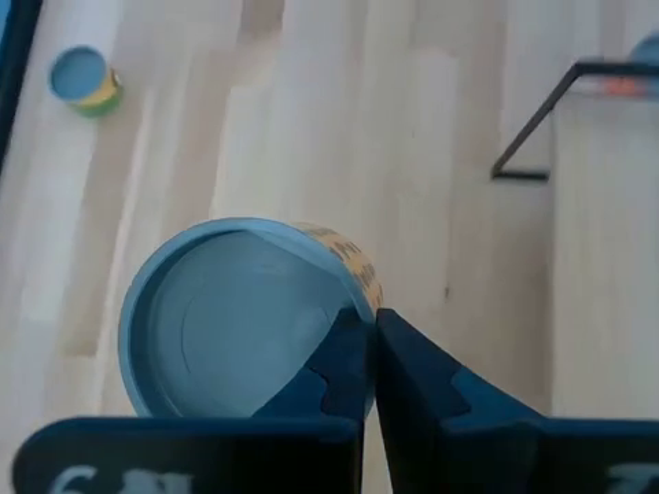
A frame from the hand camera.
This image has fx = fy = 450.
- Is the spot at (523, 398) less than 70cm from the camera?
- Yes.
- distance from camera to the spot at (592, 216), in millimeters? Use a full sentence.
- The spot at (592, 216) sits 275mm from the camera.
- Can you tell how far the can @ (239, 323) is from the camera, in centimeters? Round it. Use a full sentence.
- Along the camera's viewing axis, the can @ (239, 323) is 12cm out.
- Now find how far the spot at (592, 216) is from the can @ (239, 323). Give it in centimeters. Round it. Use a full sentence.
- A string stretched from the can @ (239, 323) to the spot at (592, 216) would measure 24cm.
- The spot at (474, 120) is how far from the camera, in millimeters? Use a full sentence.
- The spot at (474, 120) has a depth from the camera of 448mm.
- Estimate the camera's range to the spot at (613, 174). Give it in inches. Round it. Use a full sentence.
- The spot at (613, 174) sits 11in from the camera.
